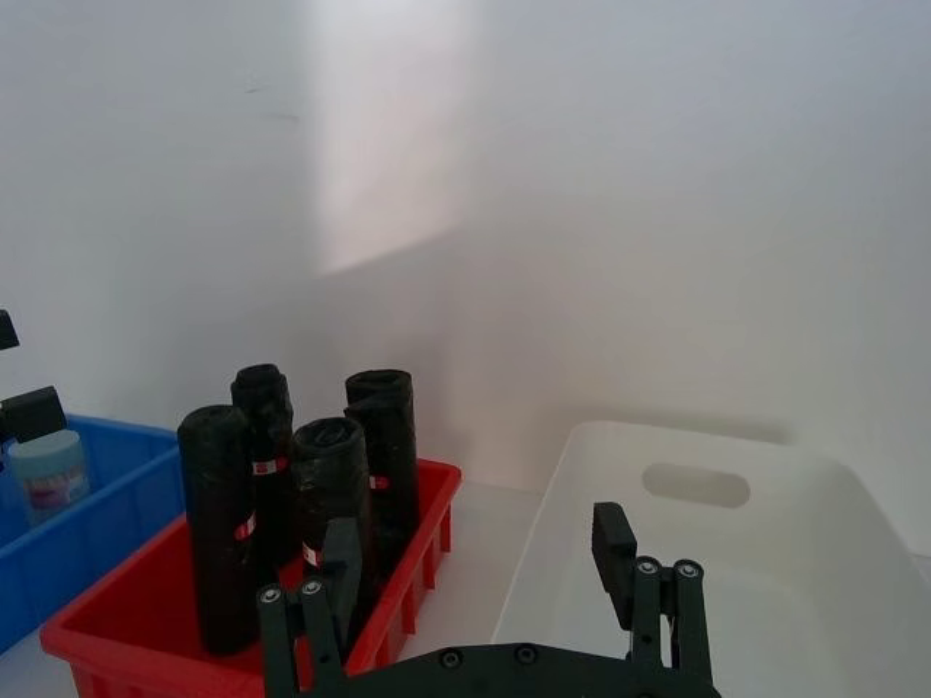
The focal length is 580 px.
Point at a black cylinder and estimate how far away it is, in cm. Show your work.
Location: (211, 432)
Endpoints: (190, 533), (253, 526)
Span in pixels = sqrt((253 - 190)^2 + (533 - 526)^2) = 63 px
Actual span: about 3.6 cm
Distance = focal length * actual span / span in pixels = 580 * 3.6 / 63 = 33.1 cm
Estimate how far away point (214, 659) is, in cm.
36.8
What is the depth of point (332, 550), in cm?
15.1
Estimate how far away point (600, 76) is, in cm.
44.6
